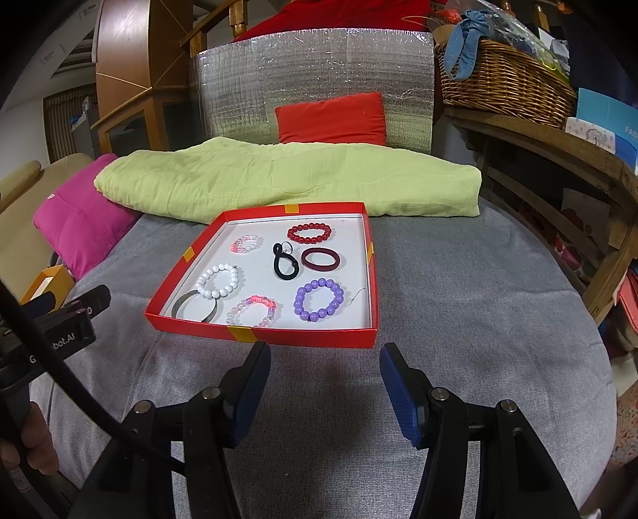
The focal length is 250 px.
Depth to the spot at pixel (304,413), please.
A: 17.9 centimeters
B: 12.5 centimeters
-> A
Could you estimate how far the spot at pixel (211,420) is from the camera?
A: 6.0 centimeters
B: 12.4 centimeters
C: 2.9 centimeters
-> A
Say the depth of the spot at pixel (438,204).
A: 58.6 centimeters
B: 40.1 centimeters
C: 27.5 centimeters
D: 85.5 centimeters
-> B
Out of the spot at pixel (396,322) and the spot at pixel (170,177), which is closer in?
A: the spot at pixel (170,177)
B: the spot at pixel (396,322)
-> B
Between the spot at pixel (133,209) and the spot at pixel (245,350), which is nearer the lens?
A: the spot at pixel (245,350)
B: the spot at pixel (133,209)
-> A
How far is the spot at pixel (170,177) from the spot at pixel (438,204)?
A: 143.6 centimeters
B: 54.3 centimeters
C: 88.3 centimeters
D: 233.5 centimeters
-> B
